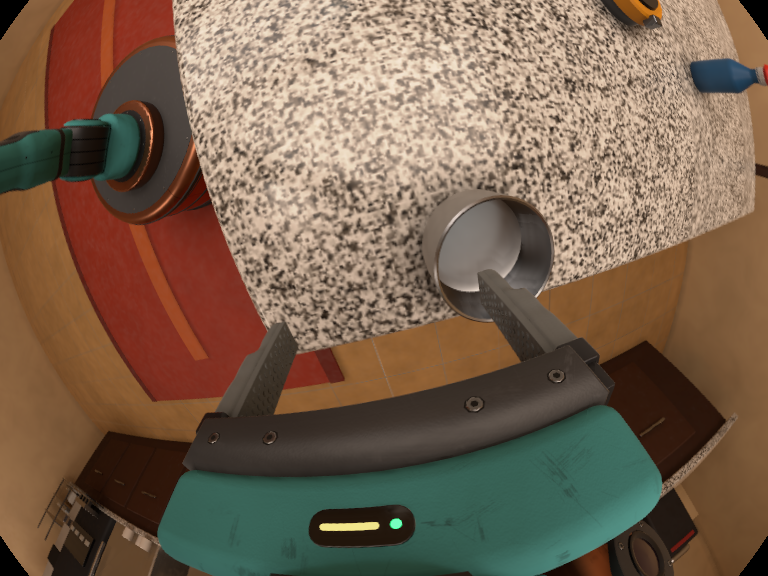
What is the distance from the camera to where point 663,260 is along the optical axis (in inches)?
44.21

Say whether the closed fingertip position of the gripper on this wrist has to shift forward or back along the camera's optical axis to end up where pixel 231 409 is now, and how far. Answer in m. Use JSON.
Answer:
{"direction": "back", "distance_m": 0.063}

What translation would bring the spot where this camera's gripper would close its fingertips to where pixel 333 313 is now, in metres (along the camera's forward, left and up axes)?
(0.169, 0.059, -0.016)

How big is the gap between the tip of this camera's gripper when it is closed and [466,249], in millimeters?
165

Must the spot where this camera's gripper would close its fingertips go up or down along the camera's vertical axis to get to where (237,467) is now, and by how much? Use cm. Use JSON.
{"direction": "down", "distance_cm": 3.0}

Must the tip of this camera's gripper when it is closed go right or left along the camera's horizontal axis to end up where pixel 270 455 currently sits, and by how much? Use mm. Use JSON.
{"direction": "left", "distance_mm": 26}

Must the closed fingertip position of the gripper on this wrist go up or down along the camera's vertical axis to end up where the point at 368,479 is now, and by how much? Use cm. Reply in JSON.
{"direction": "down", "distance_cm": 2.3}

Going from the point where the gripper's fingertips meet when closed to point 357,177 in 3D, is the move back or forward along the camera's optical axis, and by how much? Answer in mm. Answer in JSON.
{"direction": "forward", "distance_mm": 107}

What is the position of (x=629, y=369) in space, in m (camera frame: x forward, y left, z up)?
(1.247, -1.618, -0.537)

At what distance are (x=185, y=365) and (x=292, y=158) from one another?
1.63m

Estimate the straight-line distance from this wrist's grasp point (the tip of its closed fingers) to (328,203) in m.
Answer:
0.16

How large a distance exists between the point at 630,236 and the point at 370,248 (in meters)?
0.38

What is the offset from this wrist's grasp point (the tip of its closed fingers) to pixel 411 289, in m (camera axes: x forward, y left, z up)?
(0.159, -0.032, 0.012)

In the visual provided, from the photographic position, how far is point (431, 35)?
195 millimetres

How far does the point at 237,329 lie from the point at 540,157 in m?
1.35

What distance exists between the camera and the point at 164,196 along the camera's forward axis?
0.55 metres

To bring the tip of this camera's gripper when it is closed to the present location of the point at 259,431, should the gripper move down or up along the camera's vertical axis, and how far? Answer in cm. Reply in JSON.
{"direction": "down", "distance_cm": 2.4}

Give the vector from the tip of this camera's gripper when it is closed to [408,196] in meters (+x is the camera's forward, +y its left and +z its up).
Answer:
(0.117, -0.026, 0.107)

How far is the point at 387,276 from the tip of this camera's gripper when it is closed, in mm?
154

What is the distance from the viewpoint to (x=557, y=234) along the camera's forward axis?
0.938 ft
